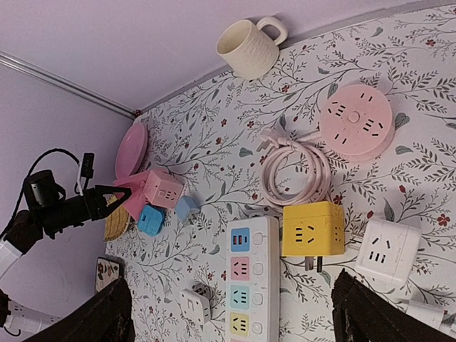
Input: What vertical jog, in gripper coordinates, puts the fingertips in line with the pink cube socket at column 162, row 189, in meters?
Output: down: 0.161 meters
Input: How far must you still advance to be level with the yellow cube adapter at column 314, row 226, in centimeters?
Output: 13.1 centimeters
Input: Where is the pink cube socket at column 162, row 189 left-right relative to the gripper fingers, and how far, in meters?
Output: left: 0.141 meters
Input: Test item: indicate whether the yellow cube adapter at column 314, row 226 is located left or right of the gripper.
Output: right
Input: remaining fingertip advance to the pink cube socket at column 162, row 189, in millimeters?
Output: 372 millimeters
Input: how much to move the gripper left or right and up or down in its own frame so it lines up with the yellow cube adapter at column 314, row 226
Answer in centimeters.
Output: right: 9.0 centimeters / down: 7.0 centimeters
